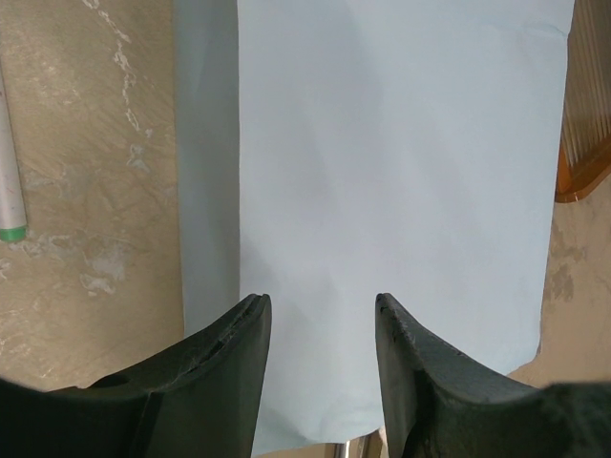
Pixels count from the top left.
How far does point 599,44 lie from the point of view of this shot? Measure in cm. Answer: around 41.5cm
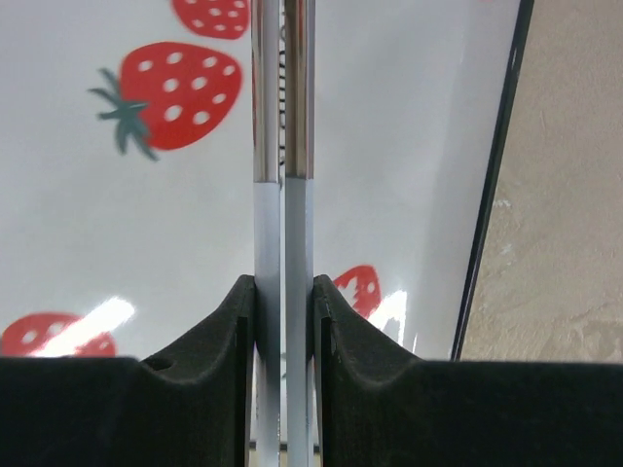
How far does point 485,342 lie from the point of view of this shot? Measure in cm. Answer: around 23.0cm
